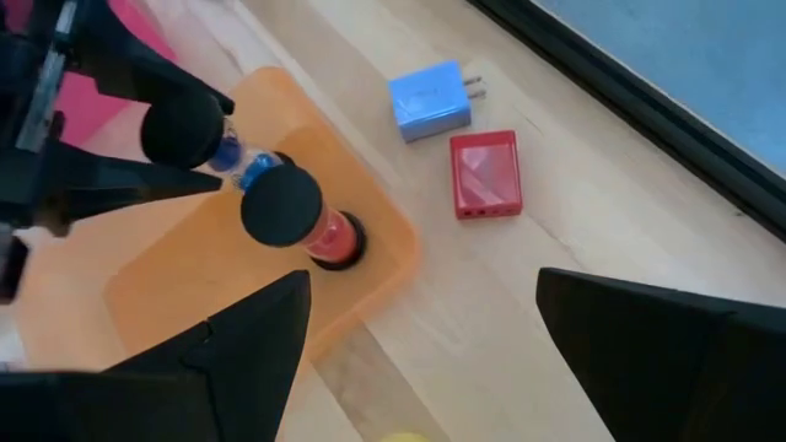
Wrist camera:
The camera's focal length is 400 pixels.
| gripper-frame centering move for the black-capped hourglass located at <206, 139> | Left: 10.3 cm, up: 2.3 cm |
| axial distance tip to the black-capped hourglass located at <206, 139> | 10.5 cm |
